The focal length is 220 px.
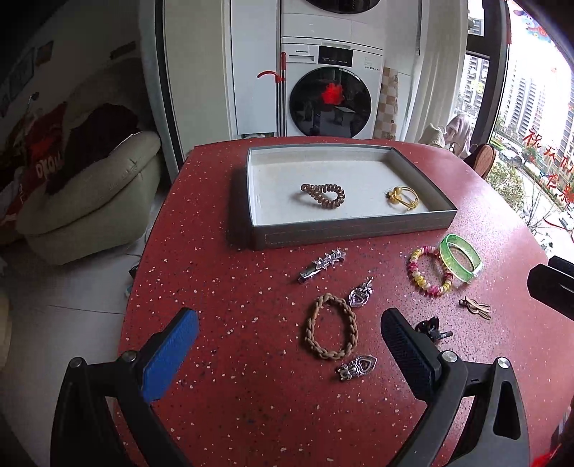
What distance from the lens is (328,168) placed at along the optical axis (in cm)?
37.2

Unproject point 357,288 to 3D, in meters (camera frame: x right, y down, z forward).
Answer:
(0.068, 0.043, 0.213)

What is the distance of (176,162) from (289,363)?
112.2 cm

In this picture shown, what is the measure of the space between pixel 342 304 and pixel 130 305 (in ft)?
0.740

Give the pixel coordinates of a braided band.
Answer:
[332,331]

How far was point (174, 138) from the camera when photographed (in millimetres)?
874

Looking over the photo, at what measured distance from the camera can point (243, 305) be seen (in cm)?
20.2

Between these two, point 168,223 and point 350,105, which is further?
point 350,105

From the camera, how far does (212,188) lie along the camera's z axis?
0.339 m

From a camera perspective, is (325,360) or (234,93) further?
(234,93)

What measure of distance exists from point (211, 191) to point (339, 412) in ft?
1.102

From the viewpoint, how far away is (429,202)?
31.0 centimetres

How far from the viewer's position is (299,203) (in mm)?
299

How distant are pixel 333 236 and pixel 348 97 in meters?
1.212

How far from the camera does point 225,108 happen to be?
0.812 m

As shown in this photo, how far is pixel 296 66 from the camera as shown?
89.8 cm

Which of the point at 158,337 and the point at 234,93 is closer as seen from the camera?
the point at 158,337

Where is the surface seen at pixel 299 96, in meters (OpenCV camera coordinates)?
(0.056, -0.834, 1.034)
